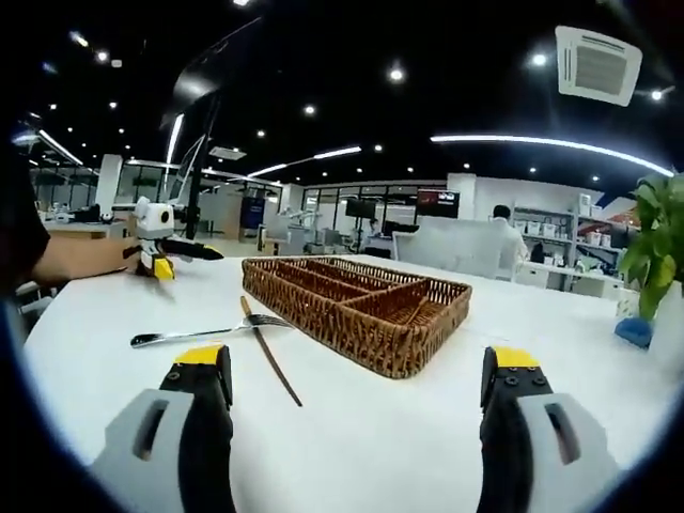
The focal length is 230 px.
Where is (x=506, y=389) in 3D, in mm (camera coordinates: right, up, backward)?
(61, -56, -61)

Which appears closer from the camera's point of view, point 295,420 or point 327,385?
point 295,420

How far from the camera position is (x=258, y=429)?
10.1 cm

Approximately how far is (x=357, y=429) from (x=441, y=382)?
11.5 cm

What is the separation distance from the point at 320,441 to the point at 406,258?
1.000m

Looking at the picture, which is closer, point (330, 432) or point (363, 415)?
point (330, 432)

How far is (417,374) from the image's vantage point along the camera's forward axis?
0.201 m

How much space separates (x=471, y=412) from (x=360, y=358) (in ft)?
0.414

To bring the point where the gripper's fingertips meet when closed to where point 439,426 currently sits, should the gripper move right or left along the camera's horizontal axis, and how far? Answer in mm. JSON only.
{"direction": "right", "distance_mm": 59}

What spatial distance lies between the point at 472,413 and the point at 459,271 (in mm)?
857

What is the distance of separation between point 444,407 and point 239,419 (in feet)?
0.552

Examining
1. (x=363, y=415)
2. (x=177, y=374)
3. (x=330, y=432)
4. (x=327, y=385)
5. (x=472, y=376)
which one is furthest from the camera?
(x=472, y=376)

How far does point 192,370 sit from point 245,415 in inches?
2.85

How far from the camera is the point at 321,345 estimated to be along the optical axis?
0.226 metres

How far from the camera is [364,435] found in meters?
0.119

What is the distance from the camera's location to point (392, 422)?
135mm

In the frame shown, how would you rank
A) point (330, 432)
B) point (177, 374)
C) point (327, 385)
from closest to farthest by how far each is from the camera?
point (177, 374)
point (330, 432)
point (327, 385)

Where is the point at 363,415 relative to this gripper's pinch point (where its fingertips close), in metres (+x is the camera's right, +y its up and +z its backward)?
(-0.003, -0.072, -0.011)

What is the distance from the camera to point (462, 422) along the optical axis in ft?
0.441

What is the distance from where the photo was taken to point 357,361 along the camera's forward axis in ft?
0.688

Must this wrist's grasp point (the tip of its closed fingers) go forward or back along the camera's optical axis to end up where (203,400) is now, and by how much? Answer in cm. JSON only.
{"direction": "back", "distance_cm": 7.4}

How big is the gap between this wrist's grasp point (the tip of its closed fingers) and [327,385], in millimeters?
79

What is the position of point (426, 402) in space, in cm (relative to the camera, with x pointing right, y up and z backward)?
(6.7, -13.9, -16.2)

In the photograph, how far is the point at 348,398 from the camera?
0.156 meters

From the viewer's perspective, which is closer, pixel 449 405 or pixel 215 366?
pixel 215 366

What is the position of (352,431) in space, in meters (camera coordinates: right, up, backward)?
(-0.001, -0.128, -0.121)

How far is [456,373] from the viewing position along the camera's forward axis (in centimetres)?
21.3
